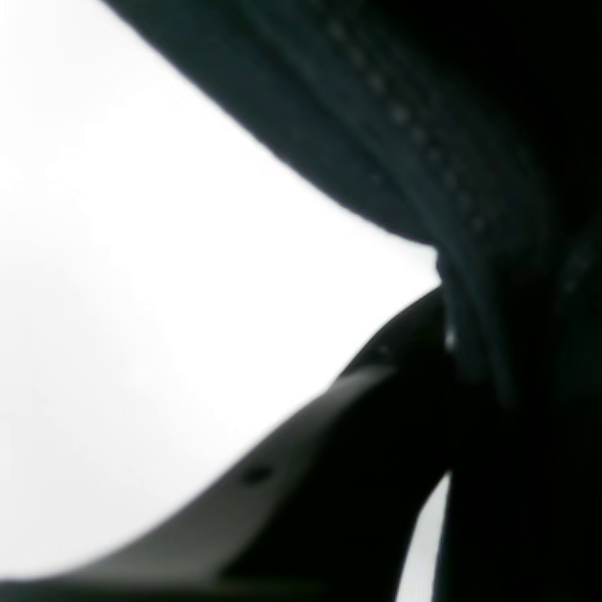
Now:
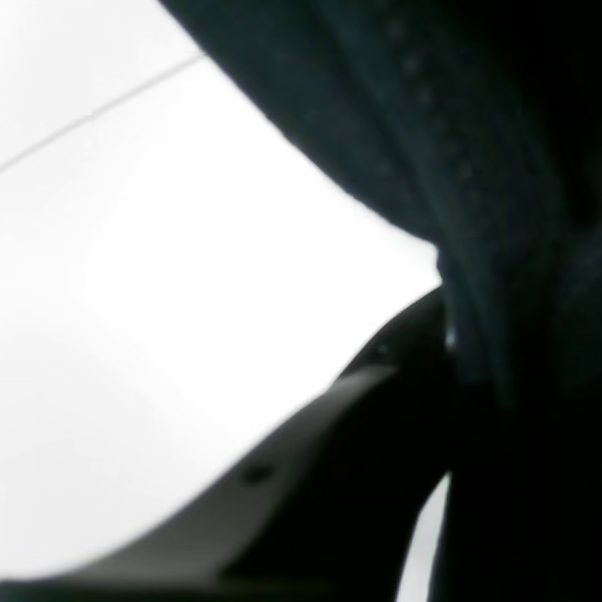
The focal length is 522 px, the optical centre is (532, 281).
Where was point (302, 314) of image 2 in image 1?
[227, 170]
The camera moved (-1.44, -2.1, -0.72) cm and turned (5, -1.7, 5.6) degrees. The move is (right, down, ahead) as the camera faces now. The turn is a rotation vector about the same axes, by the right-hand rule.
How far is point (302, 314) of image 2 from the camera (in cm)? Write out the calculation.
In image 1: (227, 170)
Lens distortion: small
Without the rotation = (227, 170) rotated by (-5, 1.7, -5.6) degrees = (244, 247)
Disparity in y = 247 - 314 = -67 px
Pixels from centre = 247 - 281 = -34 px
Depth = (focal length * move down - pixels from centre * move ahead) / disparity = (522 * (-2.1) - (-34) * (-0.72)) / (-67) = (-1096.2 - 24.48) / (-67) = -1120.68 / (-67) = 16.7 cm
